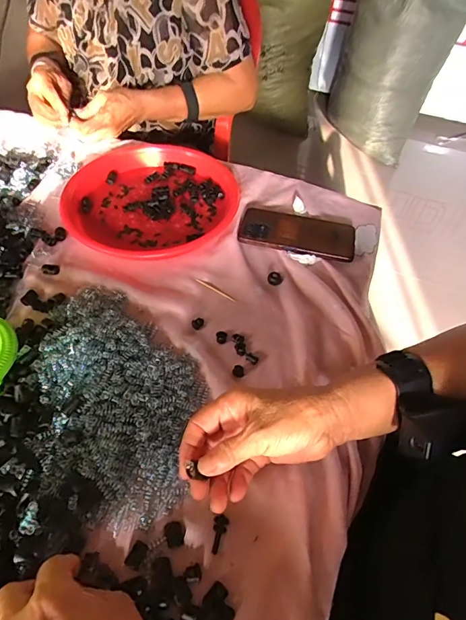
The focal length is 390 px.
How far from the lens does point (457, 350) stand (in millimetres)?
356

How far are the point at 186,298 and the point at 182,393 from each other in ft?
0.43

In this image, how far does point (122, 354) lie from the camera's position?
41.3 cm

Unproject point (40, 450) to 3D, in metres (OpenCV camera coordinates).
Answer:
(-0.178, 0.130, 0.357)

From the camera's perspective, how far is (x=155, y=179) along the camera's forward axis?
620 millimetres

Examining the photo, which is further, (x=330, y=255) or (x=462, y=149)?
(x=462, y=149)

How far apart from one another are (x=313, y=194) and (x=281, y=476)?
0.44 metres

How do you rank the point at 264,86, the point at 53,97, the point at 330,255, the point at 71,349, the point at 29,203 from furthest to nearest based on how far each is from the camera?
the point at 264,86
the point at 53,97
the point at 29,203
the point at 330,255
the point at 71,349

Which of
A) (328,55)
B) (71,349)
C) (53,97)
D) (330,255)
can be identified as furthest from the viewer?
(328,55)

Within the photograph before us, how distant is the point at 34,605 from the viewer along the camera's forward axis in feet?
0.76

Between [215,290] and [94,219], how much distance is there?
22.4cm

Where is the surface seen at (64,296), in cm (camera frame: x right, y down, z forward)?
(-21.0, -1.6, 48.2)

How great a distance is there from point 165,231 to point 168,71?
37.8 centimetres

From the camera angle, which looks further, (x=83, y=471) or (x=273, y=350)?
(x=273, y=350)

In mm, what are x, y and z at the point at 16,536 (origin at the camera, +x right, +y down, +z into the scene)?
(-176, 184, 314)

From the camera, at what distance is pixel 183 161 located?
645 mm

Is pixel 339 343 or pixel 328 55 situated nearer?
pixel 339 343

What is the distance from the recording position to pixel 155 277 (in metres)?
0.51

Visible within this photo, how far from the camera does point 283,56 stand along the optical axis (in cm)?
153.9

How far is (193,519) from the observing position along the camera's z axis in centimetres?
34.0

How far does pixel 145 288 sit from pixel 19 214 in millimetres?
234

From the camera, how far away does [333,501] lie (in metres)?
0.34

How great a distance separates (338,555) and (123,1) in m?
0.85
